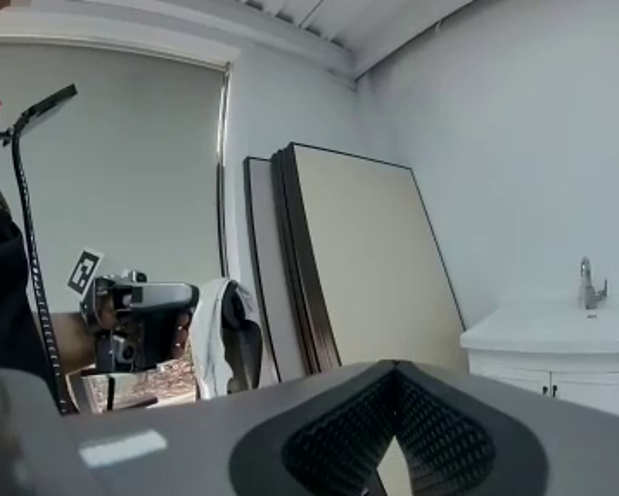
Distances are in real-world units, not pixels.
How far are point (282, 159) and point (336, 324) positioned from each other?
2.800 feet

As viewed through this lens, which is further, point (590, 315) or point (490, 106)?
point (490, 106)

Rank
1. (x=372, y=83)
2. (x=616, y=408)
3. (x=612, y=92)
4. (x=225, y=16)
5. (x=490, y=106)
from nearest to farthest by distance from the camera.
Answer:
(x=616, y=408)
(x=612, y=92)
(x=490, y=106)
(x=225, y=16)
(x=372, y=83)

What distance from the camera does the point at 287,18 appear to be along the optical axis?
1605mm

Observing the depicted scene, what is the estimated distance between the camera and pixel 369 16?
152.6 centimetres

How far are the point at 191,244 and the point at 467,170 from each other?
1.71 metres

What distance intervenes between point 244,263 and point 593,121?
1.96 m

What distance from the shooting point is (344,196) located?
1.31 metres

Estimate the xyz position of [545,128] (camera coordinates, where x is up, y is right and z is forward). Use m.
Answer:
(0.634, 1.162, 0.892)

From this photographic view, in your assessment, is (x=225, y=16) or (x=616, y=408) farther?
(x=225, y=16)

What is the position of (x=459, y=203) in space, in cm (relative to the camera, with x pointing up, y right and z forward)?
(27.8, 89.5, 139.6)

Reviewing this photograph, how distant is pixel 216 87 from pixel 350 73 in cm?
107.1

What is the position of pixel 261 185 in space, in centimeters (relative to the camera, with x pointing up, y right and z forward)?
(33.5, -26.7, 147.1)

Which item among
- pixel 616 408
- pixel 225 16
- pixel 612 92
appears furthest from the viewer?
pixel 225 16

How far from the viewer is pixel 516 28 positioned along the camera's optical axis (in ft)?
3.01

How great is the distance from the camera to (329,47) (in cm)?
183.3

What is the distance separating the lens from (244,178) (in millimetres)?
1501

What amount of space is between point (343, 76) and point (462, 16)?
42.55 inches

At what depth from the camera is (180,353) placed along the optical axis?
355 millimetres

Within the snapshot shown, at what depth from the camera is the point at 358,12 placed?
1.51m

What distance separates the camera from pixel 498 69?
3.492ft

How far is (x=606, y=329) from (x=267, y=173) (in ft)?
5.81
